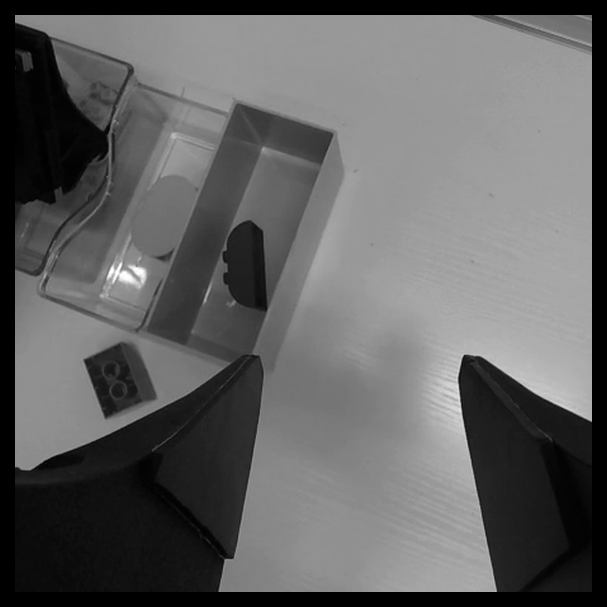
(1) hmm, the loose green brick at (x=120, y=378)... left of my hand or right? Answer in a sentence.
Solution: That's left.
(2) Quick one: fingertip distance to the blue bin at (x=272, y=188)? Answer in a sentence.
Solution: I estimate 276 millimeters.
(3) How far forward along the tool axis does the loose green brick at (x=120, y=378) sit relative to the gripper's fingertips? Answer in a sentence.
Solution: The loose green brick at (x=120, y=378) is 112 millimeters ahead.
